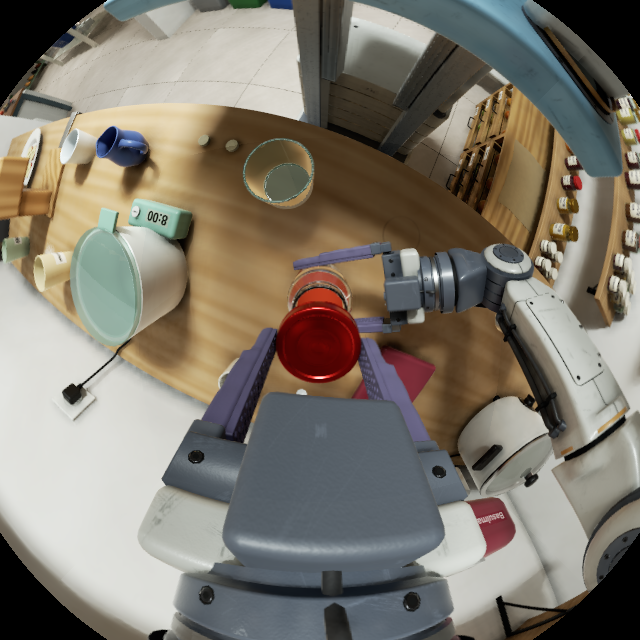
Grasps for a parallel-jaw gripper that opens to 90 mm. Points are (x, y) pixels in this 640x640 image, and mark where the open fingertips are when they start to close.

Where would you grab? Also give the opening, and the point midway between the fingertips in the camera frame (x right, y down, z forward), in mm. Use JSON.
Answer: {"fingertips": [[223, 154], [242, 137]], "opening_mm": 43, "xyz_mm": [-145, -289, 290]}

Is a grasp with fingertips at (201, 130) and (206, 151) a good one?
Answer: Yes

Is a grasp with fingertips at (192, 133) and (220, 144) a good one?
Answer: Yes

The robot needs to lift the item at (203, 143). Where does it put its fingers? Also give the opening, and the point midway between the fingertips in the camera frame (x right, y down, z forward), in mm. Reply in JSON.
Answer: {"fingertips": [[200, 151], [211, 131]], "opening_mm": 42, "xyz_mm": [-198, -310, 283]}

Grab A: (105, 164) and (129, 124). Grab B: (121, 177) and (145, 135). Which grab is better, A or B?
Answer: A

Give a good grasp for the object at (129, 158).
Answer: [[107, 165], [130, 126]]

